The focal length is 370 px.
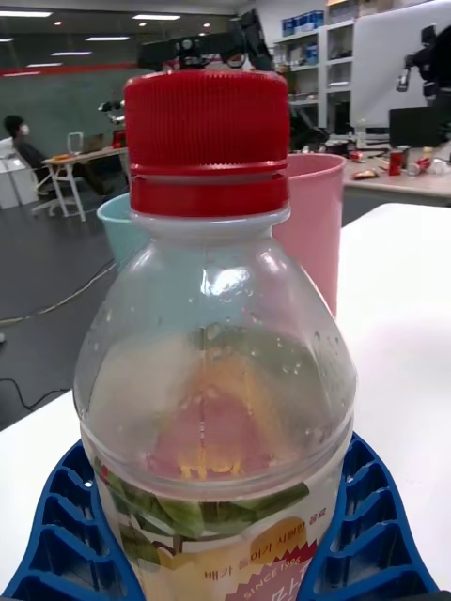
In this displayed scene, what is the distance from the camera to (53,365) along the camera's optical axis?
7.227ft

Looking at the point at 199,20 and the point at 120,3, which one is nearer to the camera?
the point at 120,3

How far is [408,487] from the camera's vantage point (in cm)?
31.1

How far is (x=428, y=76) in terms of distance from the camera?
4.028 metres

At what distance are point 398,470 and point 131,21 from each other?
8227 millimetres

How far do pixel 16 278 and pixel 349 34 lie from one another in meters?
6.441

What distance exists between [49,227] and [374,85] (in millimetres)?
5181

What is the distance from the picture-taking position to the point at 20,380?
6.956 feet

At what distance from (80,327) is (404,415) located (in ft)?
8.111

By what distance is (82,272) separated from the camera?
3.363 metres

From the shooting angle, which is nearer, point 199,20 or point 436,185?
point 436,185

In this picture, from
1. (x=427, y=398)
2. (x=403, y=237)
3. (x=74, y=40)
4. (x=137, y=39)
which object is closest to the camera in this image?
(x=427, y=398)

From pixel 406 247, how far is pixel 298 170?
0.335 metres

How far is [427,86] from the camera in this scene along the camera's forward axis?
4127mm

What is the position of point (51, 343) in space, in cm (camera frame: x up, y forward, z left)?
(-27.3, 243.7, 114.7)

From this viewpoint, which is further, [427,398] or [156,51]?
[156,51]

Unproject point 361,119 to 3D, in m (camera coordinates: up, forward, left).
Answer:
(2.934, 5.868, -2.209)

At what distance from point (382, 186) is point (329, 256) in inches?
48.10

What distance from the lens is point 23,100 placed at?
5.872 meters

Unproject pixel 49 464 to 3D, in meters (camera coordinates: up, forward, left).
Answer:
(-0.170, 0.383, 0.183)

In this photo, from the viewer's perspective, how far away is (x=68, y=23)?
601.4 centimetres

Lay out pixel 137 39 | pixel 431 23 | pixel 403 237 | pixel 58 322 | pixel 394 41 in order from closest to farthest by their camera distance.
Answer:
pixel 403 237 → pixel 58 322 → pixel 431 23 → pixel 394 41 → pixel 137 39

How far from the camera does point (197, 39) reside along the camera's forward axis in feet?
2.656
